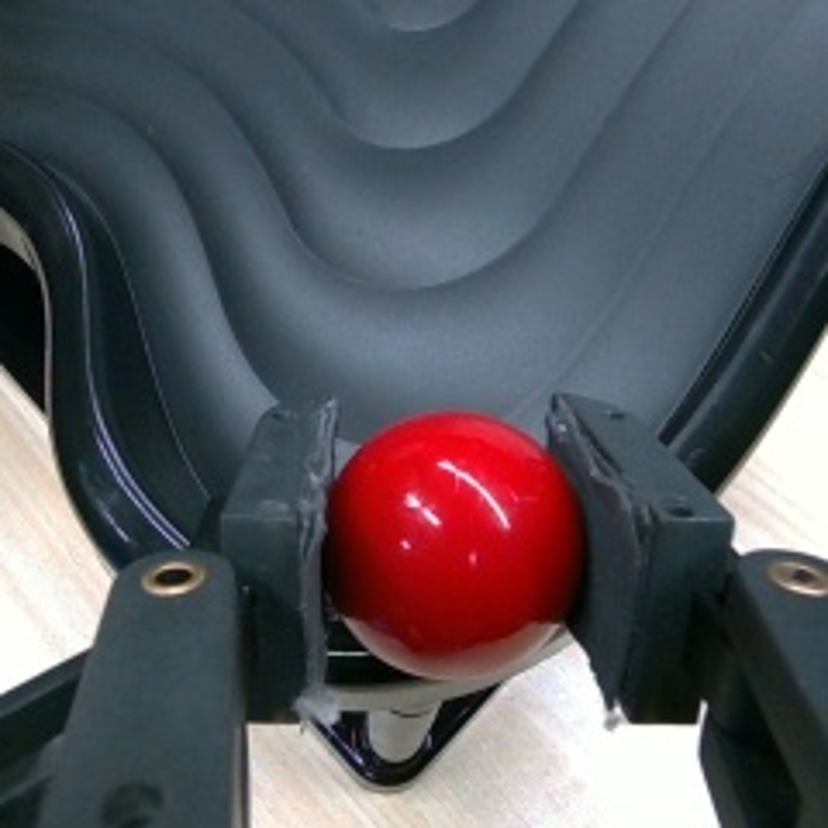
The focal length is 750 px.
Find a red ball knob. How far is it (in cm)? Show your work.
Pixel: (453, 539)
Opposite edges: (455, 412), (455, 660)
Size in the image = 660 − 412 = 248 px
Real size ≈ 2.8 cm
Depth = focal length × real size ÷ size in the image = 750 × 2.8 ÷ 248 = 8.5 cm
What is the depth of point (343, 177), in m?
0.19
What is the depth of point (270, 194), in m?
0.19
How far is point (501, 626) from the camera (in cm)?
8.2
